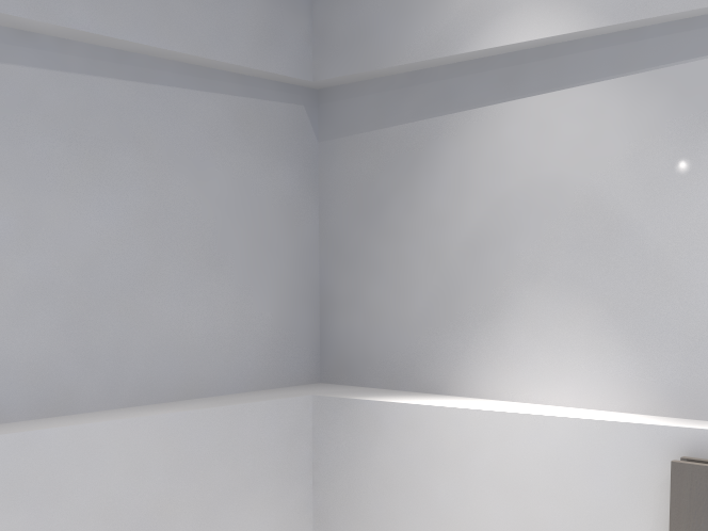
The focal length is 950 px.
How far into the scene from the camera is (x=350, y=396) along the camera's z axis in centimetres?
316

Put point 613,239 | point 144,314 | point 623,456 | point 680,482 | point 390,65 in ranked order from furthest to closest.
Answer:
point 390,65, point 144,314, point 613,239, point 623,456, point 680,482

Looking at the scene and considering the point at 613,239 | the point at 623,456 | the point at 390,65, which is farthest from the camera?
the point at 390,65

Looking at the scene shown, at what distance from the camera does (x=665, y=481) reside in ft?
8.25

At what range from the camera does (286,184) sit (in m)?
3.43

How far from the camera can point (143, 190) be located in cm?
296

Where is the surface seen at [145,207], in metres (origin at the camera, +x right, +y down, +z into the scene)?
(-0.66, -0.18, 2.97)

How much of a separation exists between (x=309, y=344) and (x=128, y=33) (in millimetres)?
1308

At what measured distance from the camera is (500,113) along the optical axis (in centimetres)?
303

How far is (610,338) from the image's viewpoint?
9.11ft

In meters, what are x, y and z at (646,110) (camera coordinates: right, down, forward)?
(0.83, -0.44, 2.71)

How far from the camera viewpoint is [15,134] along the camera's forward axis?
2.64 meters

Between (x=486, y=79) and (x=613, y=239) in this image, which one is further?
(x=486, y=79)

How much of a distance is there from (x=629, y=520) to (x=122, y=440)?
4.69 feet

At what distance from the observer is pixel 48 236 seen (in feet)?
8.89

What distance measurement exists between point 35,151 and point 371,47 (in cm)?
119

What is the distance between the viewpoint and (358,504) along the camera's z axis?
10.1ft

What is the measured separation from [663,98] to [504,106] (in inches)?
20.4

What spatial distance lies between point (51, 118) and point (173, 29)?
0.48m

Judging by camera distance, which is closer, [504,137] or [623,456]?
[623,456]

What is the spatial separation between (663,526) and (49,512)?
1.65 metres

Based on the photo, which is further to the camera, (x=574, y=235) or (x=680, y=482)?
(x=574, y=235)

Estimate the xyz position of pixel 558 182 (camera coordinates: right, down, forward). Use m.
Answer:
(0.62, -0.25, 2.90)
